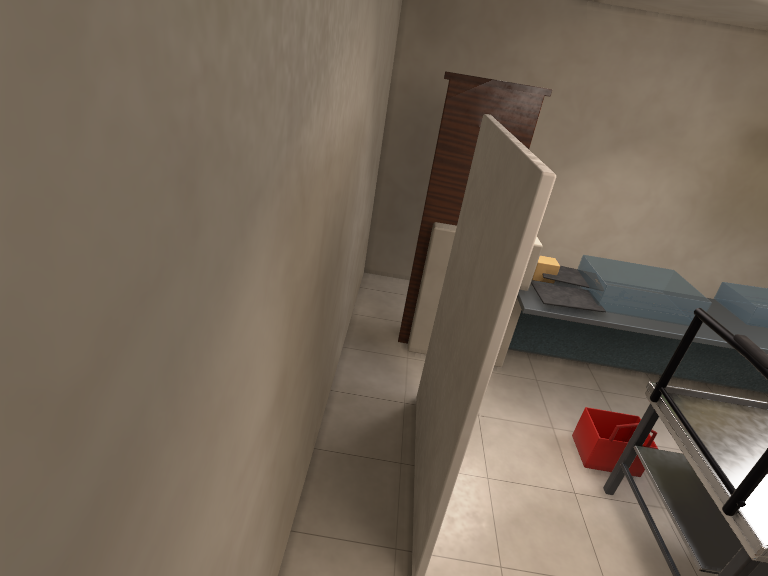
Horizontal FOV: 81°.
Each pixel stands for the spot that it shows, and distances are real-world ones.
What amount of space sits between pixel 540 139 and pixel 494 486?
11.262 feet

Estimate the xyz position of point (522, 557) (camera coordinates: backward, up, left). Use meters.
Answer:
(-2.595, -1.557, -0.800)

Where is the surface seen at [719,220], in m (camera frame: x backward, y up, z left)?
(-4.898, 0.736, -3.657)

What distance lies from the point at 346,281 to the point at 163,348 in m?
2.741

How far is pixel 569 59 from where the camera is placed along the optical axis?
4.314 meters

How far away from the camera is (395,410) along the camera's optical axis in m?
3.501

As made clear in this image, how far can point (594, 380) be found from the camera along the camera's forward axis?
4.249 metres

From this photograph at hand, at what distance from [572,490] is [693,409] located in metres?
0.952

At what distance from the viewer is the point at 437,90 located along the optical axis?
178.47 inches

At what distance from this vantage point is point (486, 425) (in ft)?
11.494

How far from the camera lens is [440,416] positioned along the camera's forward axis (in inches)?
92.66

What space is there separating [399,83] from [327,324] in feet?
9.878

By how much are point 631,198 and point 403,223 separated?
97.96 inches

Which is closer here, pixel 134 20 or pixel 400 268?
pixel 134 20

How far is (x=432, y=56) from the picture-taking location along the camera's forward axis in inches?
173.13

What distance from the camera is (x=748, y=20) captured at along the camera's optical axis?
376.0cm

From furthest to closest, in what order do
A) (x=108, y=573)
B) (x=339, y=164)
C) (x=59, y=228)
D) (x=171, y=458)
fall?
(x=339, y=164) > (x=171, y=458) > (x=108, y=573) > (x=59, y=228)

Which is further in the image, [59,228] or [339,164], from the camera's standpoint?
[339,164]

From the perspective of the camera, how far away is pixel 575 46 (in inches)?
167.77

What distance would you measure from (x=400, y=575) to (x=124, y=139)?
259.4cm

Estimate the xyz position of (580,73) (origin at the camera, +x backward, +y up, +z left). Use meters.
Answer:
(-4.361, 2.082, -1.907)

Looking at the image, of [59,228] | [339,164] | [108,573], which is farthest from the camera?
[339,164]
